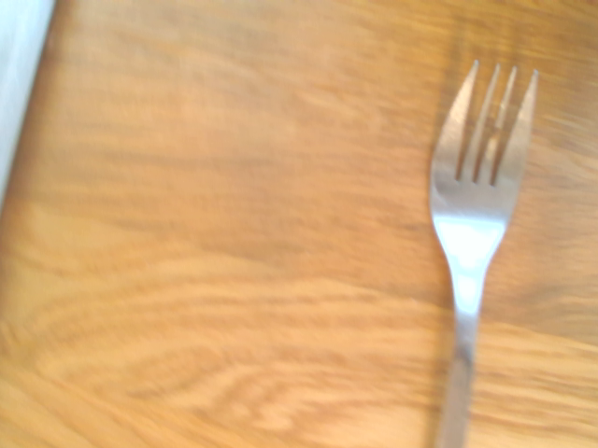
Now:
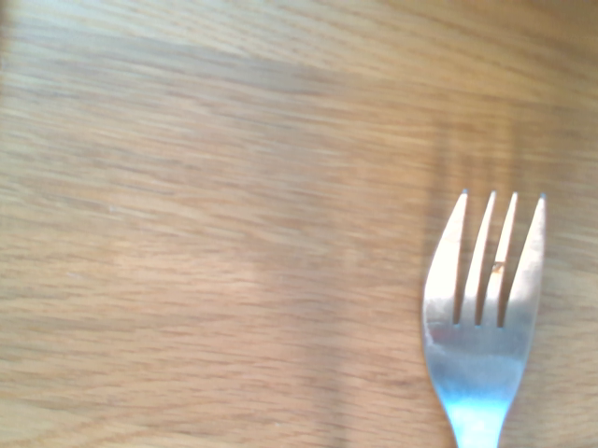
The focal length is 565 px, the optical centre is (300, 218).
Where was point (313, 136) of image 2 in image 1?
[354, 18]
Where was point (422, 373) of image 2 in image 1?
[426, 220]
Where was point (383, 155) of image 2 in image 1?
[410, 39]
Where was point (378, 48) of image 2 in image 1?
out of view
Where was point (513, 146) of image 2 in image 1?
[514, 41]
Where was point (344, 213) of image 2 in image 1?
[373, 84]
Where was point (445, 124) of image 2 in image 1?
[461, 18]
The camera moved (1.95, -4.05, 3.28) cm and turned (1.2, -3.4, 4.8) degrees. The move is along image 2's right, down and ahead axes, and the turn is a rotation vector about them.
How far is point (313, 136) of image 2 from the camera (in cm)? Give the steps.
In image 1: (354, 18)
Lens distortion: small
With the camera's turn undone = (354, 18) rotated by (-1.2, 3.4, -4.8) degrees = (371, 25)
Shift in y = 25 - 136 = -111 px
Pixels from centre = 25 - 218 = -193 px
Depth = (focal length * move down - pixels from centre * move ahead) / shift = (565 * (-4.05) - (-193) * 3.28) / (-111) = (-2288.25 - (-633.04)) / (-111) = -1655.21 / (-111) = 14.9 cm
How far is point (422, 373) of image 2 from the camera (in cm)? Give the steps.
In image 1: (426, 220)
Lens distortion: small
With the camera's turn undone = (426, 220) rotated by (-1.2, 3.4, -4.8) degrees = (462, 220)
Shift in y = 220 - 373 = -153 px
Pixels from centre = 220 - 218 = 2 px
Depth = (focal length * move down - pixels from centre * move ahead) / shift = (565 * (-4.05) - 2 * 3.28) / (-153) = (-2288.25 - 6.56) / (-153) = -2294.81 / (-153) = 15.0 cm
